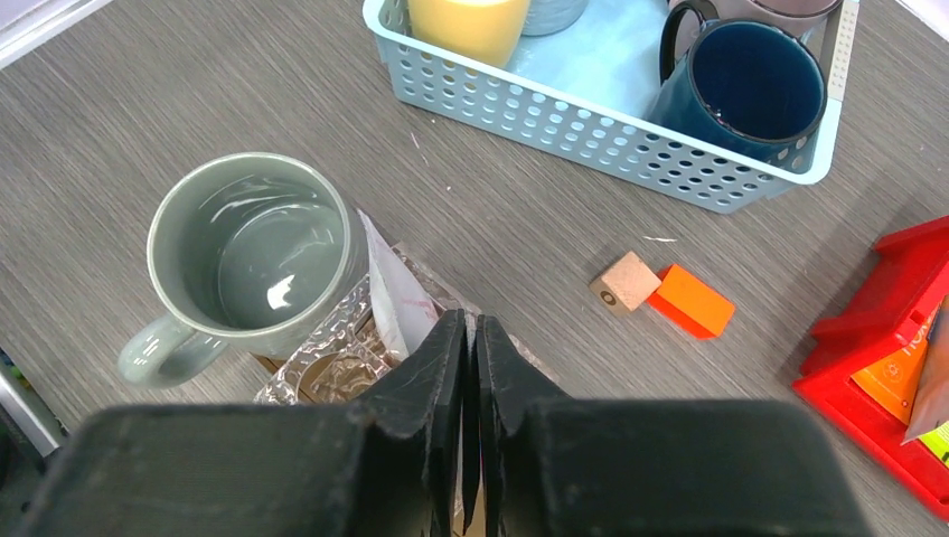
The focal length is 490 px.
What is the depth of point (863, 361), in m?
0.282
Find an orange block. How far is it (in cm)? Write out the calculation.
Location: (686, 301)
Edge pixels: (661, 283), (724, 328)
Span in the image = sqrt((724 - 661)**2 + (328 - 283)**2) = 77 px
Actual span ~ 5.0 cm
Depth = focal length * actual span / span in the image = 490 * 5.0 / 77 = 31.8 cm
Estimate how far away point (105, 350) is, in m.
0.311
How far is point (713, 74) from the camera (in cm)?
33.1
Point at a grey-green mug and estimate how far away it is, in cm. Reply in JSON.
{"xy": [259, 254], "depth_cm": 30.2}
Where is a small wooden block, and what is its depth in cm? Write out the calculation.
Location: (623, 285)
Edge pixels: (605, 305), (645, 264)
Span in the image = sqrt((645 - 605)**2 + (305 - 264)**2) = 57 px
Actual span ~ 3.8 cm
Depth = focal length * actual span / span in the image = 490 * 3.8 / 57 = 32.7 cm
